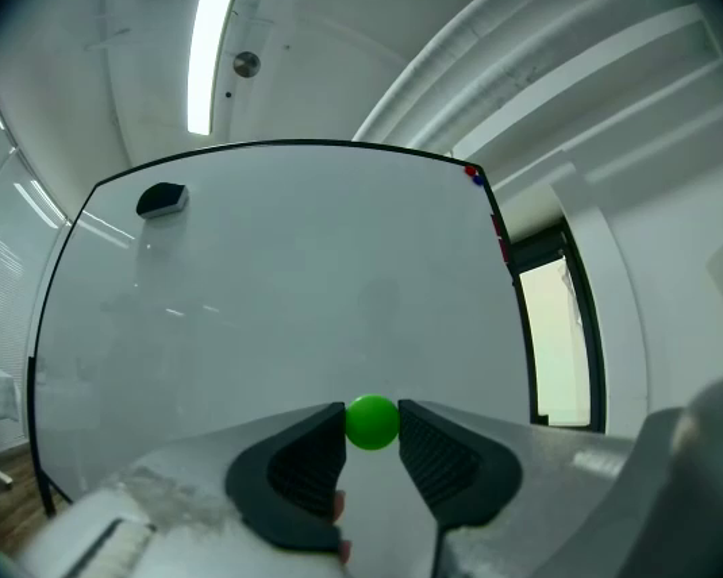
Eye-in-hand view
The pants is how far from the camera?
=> Can't see any pants
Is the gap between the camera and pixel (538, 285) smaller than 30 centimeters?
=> No
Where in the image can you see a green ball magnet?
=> (373, 423)
